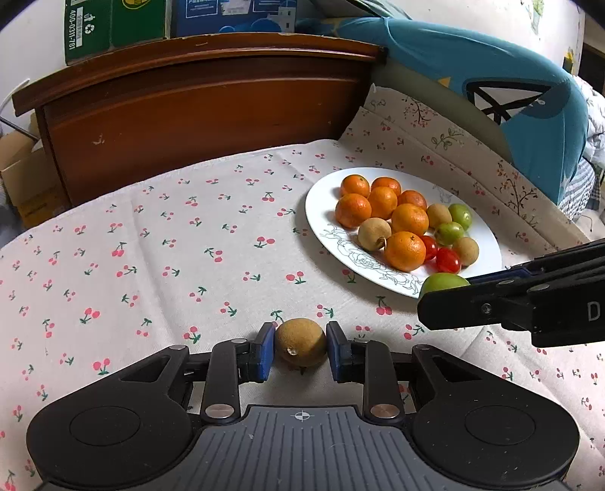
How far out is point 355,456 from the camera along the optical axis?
0.149 ft

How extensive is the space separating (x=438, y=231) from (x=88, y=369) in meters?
0.308

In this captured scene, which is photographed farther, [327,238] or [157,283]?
[327,238]

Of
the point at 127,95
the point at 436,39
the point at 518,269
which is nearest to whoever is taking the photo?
the point at 518,269

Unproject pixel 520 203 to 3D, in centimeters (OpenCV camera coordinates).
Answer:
(24.9, -6.7, 24.9)

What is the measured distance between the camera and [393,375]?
78 mm

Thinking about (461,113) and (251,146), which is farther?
(251,146)

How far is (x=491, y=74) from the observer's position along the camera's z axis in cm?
21.7

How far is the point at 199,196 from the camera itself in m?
0.274

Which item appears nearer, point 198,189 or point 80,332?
point 80,332

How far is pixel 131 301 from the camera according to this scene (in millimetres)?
179

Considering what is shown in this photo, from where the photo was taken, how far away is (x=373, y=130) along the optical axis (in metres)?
0.375

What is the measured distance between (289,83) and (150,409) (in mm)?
376

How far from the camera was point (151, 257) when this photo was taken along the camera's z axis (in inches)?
8.30

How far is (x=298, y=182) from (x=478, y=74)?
0.264 m

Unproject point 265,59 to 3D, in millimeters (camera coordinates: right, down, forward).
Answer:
(-46, -246, 276)

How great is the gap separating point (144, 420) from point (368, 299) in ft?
0.578

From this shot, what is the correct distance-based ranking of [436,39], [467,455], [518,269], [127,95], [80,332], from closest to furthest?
[467,455] < [518,269] < [80,332] < [127,95] < [436,39]

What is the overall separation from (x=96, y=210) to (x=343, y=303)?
270mm

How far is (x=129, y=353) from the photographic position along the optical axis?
0.495ft

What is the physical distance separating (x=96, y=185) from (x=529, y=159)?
1.652ft

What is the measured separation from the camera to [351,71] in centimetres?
34.3

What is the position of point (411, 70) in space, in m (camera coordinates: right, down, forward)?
(0.153, -0.270, 0.311)
